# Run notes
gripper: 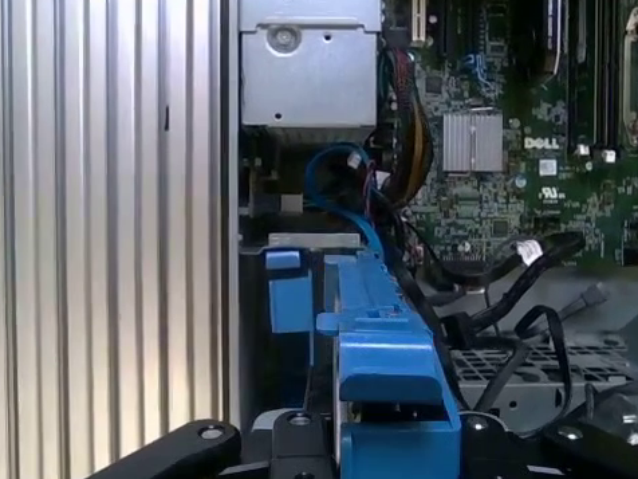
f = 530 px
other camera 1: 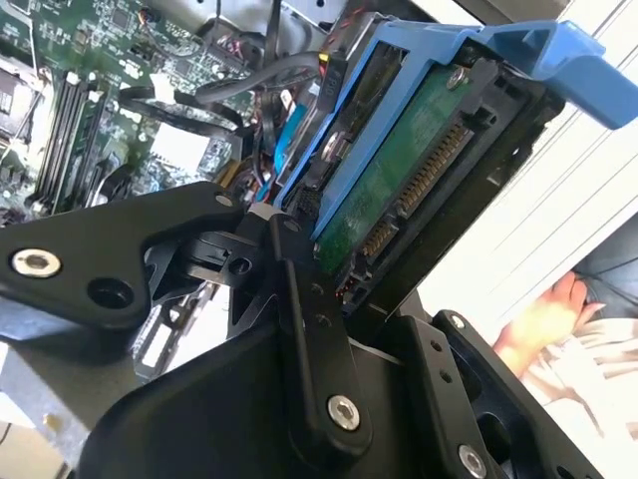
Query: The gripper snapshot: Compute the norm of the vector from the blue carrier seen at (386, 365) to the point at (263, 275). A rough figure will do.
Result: about 6 inches
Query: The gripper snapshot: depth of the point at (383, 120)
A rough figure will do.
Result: about 15 inches
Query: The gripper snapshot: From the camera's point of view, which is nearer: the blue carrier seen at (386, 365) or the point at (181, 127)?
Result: the blue carrier seen at (386, 365)
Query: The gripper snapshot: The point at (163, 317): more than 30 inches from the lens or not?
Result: no
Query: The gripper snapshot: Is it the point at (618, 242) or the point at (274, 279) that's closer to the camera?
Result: the point at (274, 279)
